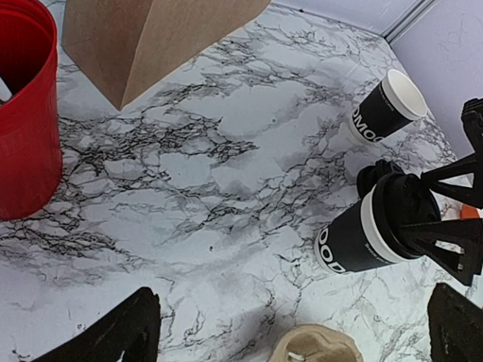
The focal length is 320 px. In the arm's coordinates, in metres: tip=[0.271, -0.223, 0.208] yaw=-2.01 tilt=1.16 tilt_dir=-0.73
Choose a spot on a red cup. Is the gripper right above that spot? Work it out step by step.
Red cup: at (21, 135)
Where the gripper would land: (165, 324)
Error right in the picture ≈ -0.128 m
Error up in the picture ≈ 0.072 m
Picture right, in the arm's axes = (cos(yaw), sin(yaw)) = (cos(-2.01), sin(-2.01)) = (-0.425, -0.905)
Picture up, in the arm's axes = (-sin(yaw), cos(yaw)) = (0.905, -0.425)
Move = error right * picture right + error up * picture up = -0.128 * (-0.425, -0.905) + 0.072 * (0.905, -0.425) = (0.120, 0.085) m
New position = tip + move = (0.271, -0.223) + (0.120, 0.085) = (0.391, -0.138) m
Distance to move = sqrt(0.120^2 + 0.085^2) = 0.147 m
Lined up (within 0.02 m)? 0.147 >= 0.02, so no
